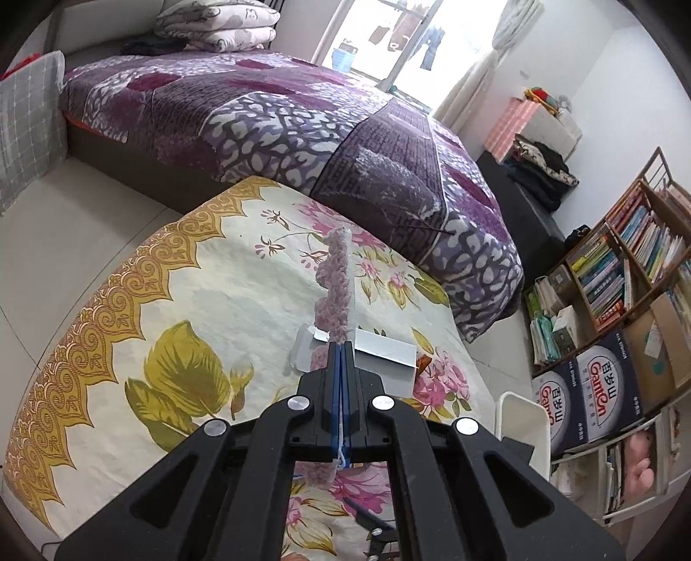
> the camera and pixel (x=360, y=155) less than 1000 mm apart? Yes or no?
yes
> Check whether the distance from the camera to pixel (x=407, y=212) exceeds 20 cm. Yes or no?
yes
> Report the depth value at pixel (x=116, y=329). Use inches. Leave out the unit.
8.6
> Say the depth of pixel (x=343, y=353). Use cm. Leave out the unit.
11.3
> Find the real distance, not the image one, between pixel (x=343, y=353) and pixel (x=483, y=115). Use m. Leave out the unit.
2.557
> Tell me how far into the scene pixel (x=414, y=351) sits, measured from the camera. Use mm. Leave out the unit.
317
